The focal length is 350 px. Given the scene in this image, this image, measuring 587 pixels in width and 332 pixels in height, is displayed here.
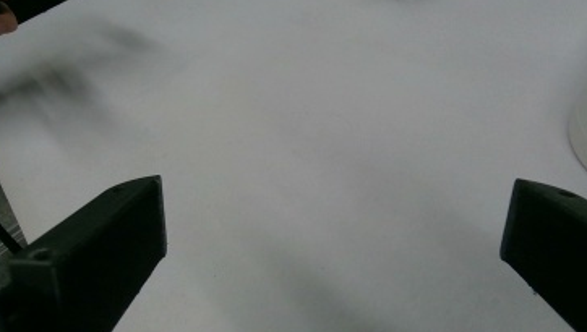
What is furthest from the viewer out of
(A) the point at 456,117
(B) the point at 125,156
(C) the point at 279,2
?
(C) the point at 279,2

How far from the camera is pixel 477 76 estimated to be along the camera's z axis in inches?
8.61

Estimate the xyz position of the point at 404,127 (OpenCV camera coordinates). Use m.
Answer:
(0.066, -0.023, 0.209)

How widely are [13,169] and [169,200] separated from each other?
15.8 centimetres

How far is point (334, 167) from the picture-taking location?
0.204 m

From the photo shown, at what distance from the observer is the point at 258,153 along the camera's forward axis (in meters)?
0.226

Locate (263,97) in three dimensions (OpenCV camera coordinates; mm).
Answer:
(-22, -50, 258)

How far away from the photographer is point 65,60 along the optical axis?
37.9cm

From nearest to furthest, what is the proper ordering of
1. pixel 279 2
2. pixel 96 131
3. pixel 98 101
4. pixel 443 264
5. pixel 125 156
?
pixel 443 264, pixel 125 156, pixel 96 131, pixel 98 101, pixel 279 2

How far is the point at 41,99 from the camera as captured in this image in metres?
0.339

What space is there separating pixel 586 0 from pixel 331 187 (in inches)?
8.76

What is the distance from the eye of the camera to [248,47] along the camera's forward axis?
0.305 m

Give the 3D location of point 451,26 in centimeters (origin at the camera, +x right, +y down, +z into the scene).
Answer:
(11.6, -10.2, 25.5)

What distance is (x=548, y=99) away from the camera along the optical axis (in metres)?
0.195

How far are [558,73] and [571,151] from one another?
0.059 metres

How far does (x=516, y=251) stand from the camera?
88 millimetres

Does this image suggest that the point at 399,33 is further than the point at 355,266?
Yes

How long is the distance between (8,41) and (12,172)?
0.287 m

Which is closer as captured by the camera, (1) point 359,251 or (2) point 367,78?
(1) point 359,251

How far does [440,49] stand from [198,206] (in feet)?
0.635

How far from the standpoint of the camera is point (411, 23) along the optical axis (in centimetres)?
26.9

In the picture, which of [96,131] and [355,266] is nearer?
[355,266]

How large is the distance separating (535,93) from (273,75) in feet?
0.569
